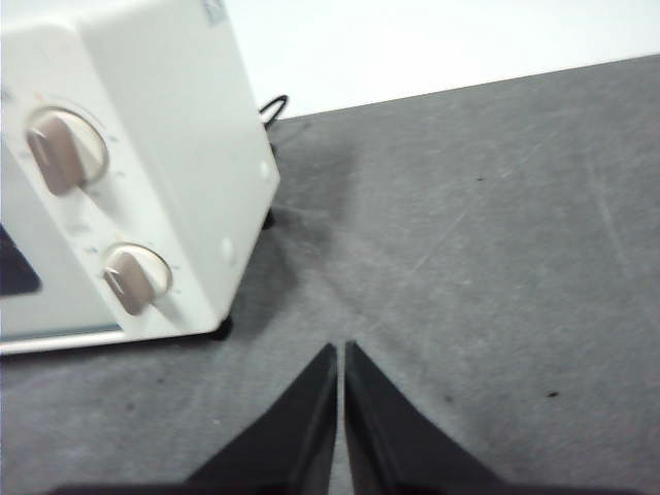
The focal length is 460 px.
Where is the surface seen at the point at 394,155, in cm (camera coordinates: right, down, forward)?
(6.2, -10.0, 51.2)

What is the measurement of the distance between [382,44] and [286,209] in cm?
31.1

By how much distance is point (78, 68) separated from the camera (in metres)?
0.200

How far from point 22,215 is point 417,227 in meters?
0.270

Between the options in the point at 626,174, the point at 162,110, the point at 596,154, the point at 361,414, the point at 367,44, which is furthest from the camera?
the point at 367,44

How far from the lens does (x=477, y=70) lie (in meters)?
0.636

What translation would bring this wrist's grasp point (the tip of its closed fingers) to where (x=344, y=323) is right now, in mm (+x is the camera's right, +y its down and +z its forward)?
(3, 21, 183)

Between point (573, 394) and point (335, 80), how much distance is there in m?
0.544

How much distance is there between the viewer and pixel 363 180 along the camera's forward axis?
1.561ft

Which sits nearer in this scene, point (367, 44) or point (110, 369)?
point (110, 369)

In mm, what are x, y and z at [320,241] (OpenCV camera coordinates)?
(-15, -4, 396)

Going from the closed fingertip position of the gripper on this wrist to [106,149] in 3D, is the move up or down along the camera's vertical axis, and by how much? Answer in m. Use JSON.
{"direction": "up", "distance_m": 0.075}

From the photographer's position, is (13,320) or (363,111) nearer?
(13,320)

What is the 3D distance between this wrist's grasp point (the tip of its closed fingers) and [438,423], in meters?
0.134

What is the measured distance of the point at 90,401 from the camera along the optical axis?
0.296 meters

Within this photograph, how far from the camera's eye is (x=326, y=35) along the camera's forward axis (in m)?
0.628

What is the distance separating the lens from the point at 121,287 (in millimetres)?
245

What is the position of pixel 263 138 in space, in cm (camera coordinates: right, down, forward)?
(-6.5, -9.3, 40.3)

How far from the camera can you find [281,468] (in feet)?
0.227

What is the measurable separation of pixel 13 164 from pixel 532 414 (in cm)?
28.3

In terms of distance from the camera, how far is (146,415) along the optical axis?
0.277m

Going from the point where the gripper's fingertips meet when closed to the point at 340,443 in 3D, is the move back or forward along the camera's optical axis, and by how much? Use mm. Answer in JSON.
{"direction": "forward", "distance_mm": 111}

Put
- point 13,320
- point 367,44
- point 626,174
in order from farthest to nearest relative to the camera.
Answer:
point 367,44, point 626,174, point 13,320

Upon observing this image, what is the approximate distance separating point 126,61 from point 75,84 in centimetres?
2.6

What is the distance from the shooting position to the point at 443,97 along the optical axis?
2.095ft

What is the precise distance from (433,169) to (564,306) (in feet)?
0.722

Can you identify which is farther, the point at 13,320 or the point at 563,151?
the point at 563,151
